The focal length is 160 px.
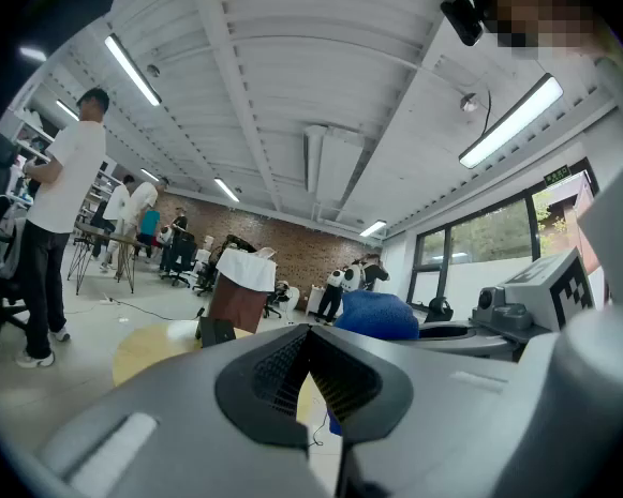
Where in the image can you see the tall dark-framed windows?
[498,232]

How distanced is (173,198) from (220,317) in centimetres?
620.2

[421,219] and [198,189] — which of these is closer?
[421,219]

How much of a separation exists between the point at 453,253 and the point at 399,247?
58.40 inches

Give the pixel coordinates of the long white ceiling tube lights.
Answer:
(510, 120)

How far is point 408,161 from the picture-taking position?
201.9 centimetres

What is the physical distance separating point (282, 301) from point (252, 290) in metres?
2.126

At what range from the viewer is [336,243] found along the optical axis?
4.991 meters

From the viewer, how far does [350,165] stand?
2.085 m

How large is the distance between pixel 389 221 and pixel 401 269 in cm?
131.7

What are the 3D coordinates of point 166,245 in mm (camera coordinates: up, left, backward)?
(71, 3237, -2886)

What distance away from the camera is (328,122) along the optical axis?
180.3cm

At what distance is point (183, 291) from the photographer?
2665 millimetres

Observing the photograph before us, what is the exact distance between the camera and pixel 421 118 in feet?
4.298

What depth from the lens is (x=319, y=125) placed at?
1.755m

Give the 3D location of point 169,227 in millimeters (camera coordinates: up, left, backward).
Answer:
(482, 3165, -2903)

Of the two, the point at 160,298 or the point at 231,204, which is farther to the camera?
the point at 231,204

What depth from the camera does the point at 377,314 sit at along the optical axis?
129 millimetres

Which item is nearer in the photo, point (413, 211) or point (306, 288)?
point (413, 211)
